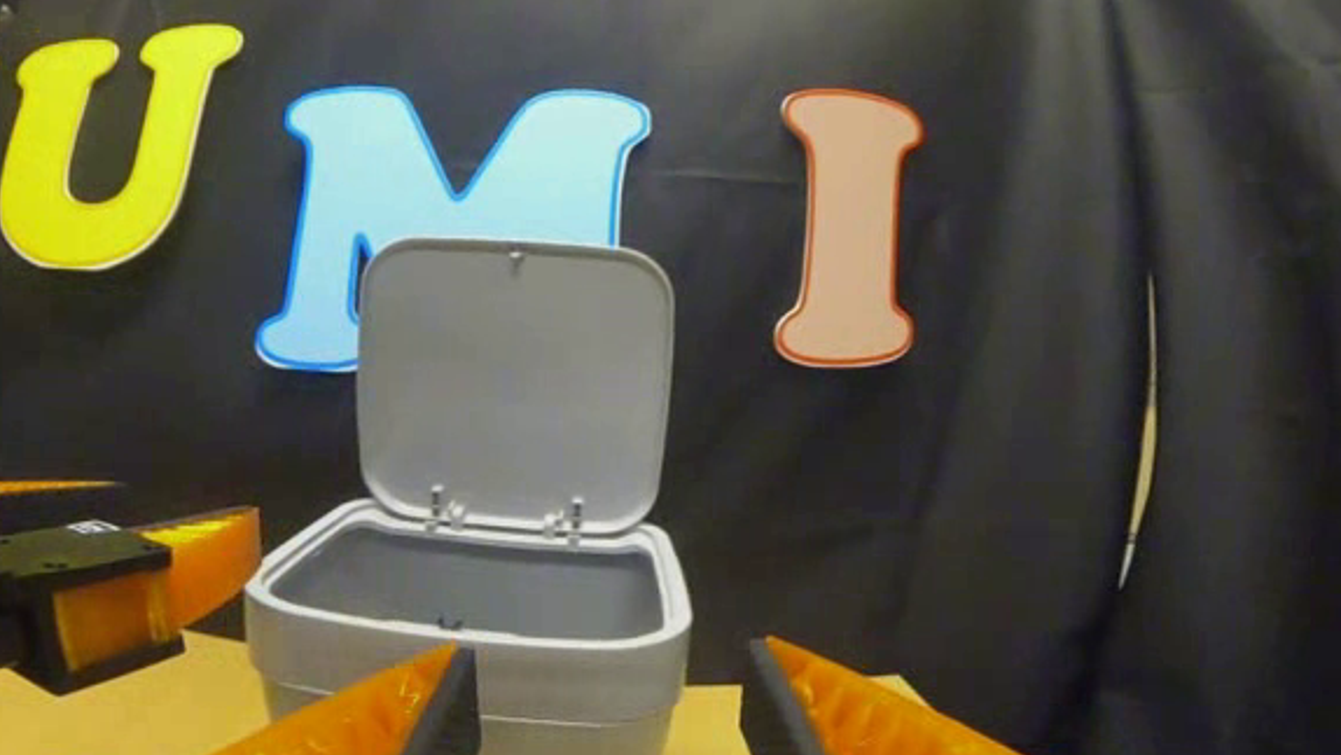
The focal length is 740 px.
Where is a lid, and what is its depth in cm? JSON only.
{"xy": [512, 379], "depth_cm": 44.8}
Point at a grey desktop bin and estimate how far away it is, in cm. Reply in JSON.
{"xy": [501, 555], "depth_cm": 46.0}
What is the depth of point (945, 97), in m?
0.689
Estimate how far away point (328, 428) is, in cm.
64.5
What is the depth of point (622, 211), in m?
0.653
